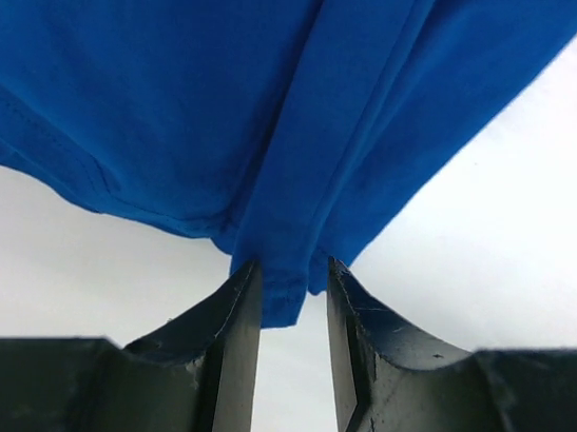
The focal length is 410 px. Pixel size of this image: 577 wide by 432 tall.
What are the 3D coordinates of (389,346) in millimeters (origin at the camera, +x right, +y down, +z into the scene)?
(18, 23, 73)

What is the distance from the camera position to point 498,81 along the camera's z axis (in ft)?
0.408

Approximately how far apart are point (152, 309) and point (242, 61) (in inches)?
6.70

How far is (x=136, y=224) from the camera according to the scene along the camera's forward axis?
198mm

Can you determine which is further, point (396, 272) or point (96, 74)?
point (396, 272)

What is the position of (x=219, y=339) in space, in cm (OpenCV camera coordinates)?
(-1.3, 2.4, 7.8)

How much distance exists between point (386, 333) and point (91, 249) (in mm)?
181

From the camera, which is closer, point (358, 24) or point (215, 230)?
point (358, 24)

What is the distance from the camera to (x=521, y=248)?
17.3 centimetres

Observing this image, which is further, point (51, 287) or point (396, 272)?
point (51, 287)

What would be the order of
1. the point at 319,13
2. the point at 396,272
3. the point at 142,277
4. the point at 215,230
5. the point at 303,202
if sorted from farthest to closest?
the point at 142,277, the point at 396,272, the point at 215,230, the point at 303,202, the point at 319,13

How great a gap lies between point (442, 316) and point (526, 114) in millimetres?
111

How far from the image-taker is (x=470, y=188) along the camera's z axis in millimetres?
158

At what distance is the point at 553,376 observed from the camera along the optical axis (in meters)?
0.032

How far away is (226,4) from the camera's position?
0.112m

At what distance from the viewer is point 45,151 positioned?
146 millimetres

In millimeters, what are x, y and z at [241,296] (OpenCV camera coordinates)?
(-12, 21, 105)

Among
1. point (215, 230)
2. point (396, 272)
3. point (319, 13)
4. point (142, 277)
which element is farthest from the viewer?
point (142, 277)

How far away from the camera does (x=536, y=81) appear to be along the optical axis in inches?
5.11

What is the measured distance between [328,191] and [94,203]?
89mm

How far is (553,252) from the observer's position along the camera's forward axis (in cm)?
17.2

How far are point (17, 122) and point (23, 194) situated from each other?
0.068 meters

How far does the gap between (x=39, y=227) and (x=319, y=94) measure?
0.553ft
